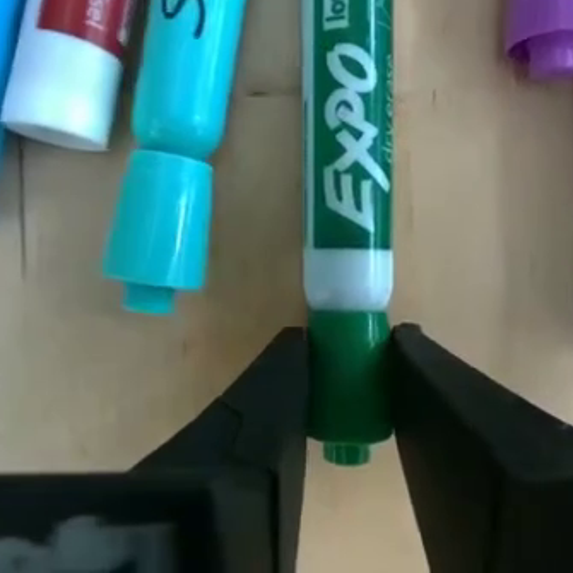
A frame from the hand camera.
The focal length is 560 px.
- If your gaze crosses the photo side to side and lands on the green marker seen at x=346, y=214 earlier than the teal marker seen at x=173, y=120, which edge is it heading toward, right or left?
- left
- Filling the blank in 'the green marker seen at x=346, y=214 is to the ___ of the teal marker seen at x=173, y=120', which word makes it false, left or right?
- left
